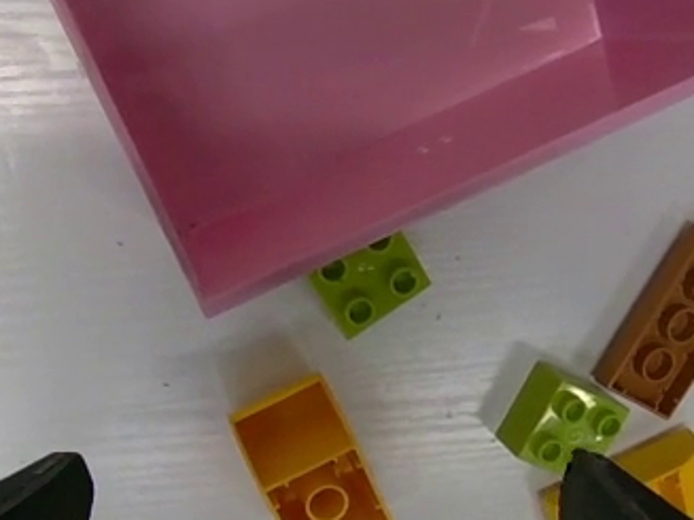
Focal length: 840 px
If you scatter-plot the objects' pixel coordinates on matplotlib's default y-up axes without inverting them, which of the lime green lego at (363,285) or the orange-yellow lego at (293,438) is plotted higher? The orange-yellow lego.
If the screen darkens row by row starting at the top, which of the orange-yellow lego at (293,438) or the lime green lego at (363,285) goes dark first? The lime green lego.
